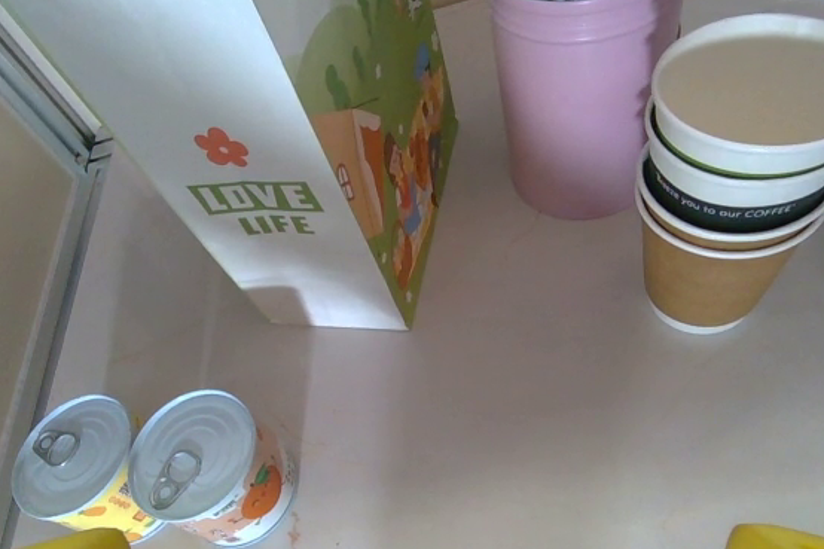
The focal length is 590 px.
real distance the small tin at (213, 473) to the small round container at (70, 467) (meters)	0.091
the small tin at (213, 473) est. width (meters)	0.093
